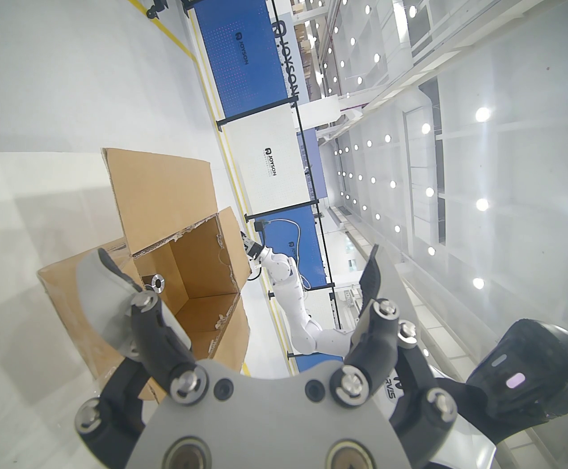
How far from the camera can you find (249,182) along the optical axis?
313.0cm

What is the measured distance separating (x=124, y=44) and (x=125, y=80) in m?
0.312

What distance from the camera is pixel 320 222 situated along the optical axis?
3.269 m

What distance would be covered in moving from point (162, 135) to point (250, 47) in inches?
78.73

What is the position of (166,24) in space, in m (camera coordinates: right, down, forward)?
(-1.205, -2.174, 2.017)

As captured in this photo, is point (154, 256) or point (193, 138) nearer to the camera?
point (154, 256)

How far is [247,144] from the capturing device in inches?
117.75

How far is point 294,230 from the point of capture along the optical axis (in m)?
3.299

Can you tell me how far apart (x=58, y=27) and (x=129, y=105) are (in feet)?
1.656

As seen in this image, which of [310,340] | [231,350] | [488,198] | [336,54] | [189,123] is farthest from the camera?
[336,54]

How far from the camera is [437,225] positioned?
543.3 cm

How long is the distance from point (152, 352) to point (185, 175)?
350 mm

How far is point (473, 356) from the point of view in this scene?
4.625 meters

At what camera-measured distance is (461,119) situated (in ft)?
14.068

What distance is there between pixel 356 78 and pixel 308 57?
1.619m

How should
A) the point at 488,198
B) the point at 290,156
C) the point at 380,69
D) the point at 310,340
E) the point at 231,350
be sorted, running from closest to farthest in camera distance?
the point at 231,350
the point at 310,340
the point at 290,156
the point at 488,198
the point at 380,69

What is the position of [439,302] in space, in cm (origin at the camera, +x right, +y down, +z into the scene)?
(402.9, 176.6, 556.4)

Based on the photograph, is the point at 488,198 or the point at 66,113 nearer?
the point at 66,113

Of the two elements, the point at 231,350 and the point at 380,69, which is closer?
the point at 231,350

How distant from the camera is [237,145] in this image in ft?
9.875

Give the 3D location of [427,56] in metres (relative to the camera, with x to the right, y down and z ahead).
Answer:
(2.895, -3.576, 4.215)

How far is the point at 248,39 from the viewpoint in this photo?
8.679 ft

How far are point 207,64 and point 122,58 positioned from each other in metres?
1.824
